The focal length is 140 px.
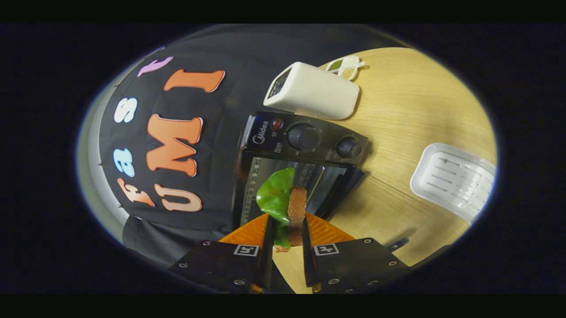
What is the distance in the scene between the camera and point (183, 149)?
1.937 ft

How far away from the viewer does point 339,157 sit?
210 millimetres

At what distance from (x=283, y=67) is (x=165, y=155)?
2.561 ft

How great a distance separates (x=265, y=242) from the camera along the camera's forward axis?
3.45 inches

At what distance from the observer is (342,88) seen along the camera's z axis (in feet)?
0.76

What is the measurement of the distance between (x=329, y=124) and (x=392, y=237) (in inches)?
8.23

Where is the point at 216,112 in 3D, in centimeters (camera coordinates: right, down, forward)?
(-32.6, -27.6, 57.2)

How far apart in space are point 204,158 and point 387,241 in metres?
0.77

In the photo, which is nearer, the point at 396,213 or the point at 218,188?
the point at 396,213

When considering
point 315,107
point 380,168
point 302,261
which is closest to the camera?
point 380,168

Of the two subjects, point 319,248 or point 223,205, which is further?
point 223,205

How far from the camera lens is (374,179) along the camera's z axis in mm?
202

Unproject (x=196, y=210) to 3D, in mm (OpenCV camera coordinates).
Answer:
(-587, 343, 762)

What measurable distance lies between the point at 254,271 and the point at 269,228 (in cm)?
6.1

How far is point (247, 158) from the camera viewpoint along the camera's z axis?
0.578ft

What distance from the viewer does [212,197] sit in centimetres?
76.0

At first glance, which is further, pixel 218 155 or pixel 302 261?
pixel 218 155

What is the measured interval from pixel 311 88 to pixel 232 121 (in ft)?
1.63

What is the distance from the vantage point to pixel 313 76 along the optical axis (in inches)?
8.20

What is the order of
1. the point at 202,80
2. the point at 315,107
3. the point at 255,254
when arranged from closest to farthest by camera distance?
the point at 255,254 < the point at 315,107 < the point at 202,80

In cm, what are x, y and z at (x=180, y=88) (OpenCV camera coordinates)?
(-50.6, -41.8, 44.2)

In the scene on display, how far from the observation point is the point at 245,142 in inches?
6.47

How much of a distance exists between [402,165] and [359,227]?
139 mm
